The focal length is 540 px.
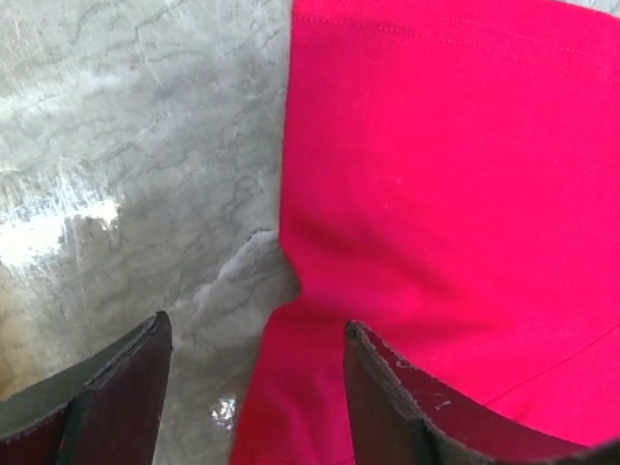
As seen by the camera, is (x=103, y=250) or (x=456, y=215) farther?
(x=456, y=215)

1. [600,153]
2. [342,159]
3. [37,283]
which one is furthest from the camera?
[600,153]

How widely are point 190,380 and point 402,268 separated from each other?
0.258 ft

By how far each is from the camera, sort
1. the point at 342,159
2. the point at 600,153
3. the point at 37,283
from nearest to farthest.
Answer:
the point at 37,283 < the point at 342,159 < the point at 600,153

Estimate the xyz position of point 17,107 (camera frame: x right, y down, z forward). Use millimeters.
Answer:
(-82, -35, 147)

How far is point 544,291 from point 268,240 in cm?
10.2

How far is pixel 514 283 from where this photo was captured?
0.629 feet

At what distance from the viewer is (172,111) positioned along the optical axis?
159 mm

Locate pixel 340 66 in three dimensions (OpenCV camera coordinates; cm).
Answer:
(0.9, -5.1, 17.1)

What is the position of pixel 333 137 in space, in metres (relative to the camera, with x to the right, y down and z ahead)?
(0.007, -0.030, 0.172)

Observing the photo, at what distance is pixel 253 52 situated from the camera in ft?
0.54

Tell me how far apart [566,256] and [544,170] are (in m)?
0.03

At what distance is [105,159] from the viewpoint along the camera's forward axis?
0.15 metres

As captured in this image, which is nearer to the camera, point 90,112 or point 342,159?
point 90,112

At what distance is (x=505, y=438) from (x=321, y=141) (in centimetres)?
11.7

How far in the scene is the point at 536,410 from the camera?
198mm

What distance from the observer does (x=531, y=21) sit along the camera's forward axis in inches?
7.38

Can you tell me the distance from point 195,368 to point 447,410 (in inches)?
4.02

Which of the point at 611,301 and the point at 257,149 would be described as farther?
the point at 611,301

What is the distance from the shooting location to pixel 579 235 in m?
0.20

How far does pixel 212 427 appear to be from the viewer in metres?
0.17

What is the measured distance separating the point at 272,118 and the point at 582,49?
112 mm

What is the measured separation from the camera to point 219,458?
171 mm
